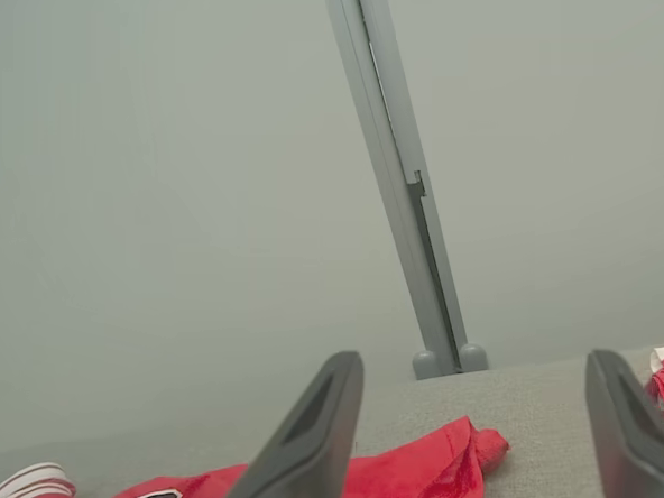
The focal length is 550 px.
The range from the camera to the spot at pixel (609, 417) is eight centimetres.
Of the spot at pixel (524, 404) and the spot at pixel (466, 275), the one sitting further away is the spot at pixel (466, 275).
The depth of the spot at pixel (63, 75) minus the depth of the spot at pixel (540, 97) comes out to sixteen centimetres.
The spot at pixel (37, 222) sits ninety-two centimetres from the camera.
